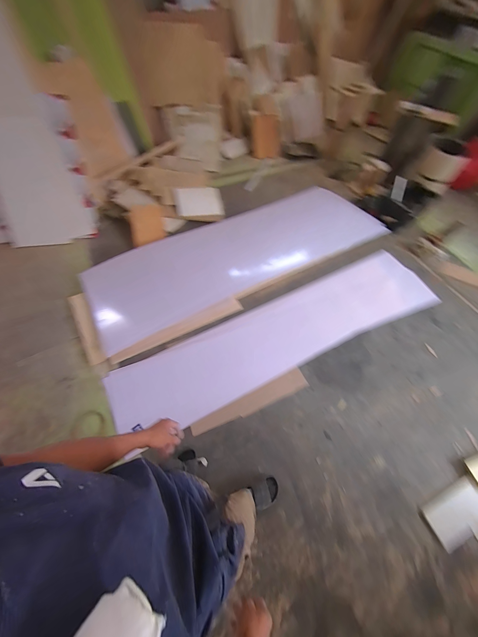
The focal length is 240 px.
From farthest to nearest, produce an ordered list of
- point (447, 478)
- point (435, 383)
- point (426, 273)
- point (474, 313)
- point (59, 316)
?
1. point (426, 273)
2. point (474, 313)
3. point (59, 316)
4. point (435, 383)
5. point (447, 478)

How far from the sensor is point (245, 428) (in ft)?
4.370

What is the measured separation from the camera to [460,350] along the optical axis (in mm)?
1679

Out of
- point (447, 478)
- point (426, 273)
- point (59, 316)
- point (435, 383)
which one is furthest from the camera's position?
point (426, 273)

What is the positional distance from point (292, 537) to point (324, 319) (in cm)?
124.0

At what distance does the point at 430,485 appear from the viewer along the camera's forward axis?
1.264 meters

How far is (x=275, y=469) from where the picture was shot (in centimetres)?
120.8

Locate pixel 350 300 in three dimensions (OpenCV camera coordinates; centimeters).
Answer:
(86.0, -14.2, 183.6)

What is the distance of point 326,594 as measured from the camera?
106.6 centimetres

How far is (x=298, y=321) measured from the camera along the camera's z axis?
1679 mm

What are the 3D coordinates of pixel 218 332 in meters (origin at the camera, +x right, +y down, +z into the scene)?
(-0.140, 0.096, 1.592)

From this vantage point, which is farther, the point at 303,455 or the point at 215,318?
the point at 215,318

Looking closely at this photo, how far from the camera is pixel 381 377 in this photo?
1.503 metres

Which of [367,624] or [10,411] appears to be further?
[10,411]

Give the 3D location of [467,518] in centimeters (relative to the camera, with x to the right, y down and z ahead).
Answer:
(109.3, 95.3, 113.3)

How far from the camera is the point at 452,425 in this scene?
1350 millimetres

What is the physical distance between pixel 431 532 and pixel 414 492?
0.517ft

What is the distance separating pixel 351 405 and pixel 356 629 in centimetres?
93.3

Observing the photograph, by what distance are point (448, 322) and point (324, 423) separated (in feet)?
4.165

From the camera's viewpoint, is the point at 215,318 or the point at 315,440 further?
the point at 215,318

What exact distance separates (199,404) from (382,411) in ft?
3.650

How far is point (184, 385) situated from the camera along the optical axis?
144.1 cm

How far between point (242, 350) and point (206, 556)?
119.1 cm
